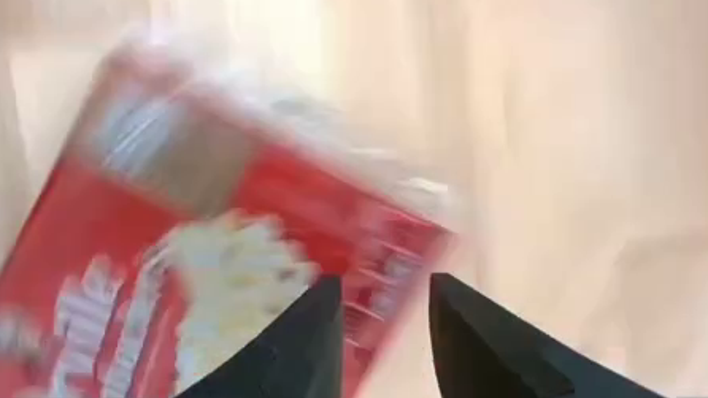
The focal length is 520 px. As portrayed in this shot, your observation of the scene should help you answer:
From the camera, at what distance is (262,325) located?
150 mm

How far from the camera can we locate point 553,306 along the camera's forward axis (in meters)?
0.171

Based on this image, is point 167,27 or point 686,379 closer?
point 167,27

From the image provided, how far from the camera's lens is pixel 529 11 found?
16.3 centimetres

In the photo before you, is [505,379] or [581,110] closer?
[505,379]

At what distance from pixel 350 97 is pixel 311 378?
0.349 ft

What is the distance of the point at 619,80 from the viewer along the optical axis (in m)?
0.170

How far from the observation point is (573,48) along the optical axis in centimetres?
16.6

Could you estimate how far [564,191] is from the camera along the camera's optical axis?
0.169 meters

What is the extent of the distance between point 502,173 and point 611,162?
0.039 metres

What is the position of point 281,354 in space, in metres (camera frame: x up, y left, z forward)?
(-0.021, 0.010, 0.068)

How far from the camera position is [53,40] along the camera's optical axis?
14.0 centimetres

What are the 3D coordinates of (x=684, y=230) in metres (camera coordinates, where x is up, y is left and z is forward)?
(-0.011, -0.114, 0.178)

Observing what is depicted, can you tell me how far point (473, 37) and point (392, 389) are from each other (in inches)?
4.45

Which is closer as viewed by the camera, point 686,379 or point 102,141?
point 102,141

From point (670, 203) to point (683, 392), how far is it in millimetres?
68

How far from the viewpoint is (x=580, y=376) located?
64 mm
